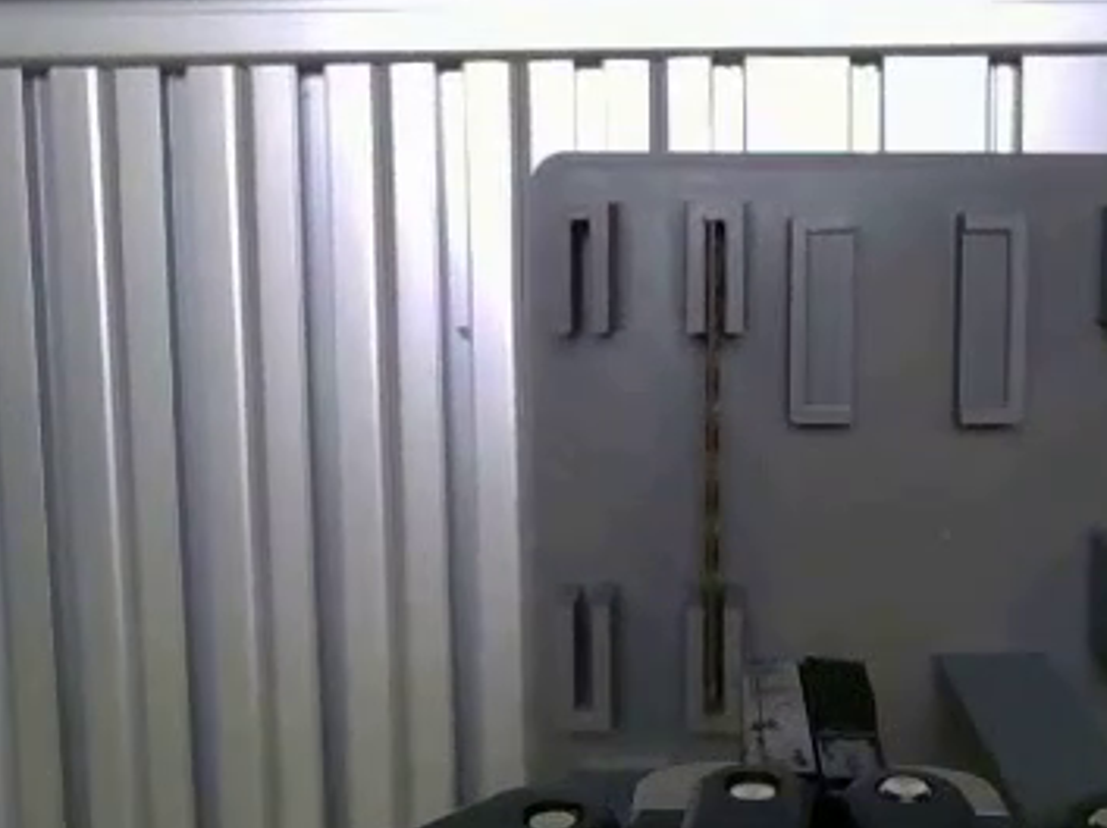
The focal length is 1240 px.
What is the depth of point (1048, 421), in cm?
35.2
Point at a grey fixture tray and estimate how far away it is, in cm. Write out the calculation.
Position in the image: (989, 359)
Opposite edges: (884, 725), (911, 158)
Span in pixels = √((911 - 884)² + (725 - 158)²) = 568 px
Physical span ≈ 16.3 cm
Depth = focal length · physical span / span in pixels = 1240 · 16.3 / 568 = 35.6 cm
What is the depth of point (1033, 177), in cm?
34.6
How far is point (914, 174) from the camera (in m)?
0.34
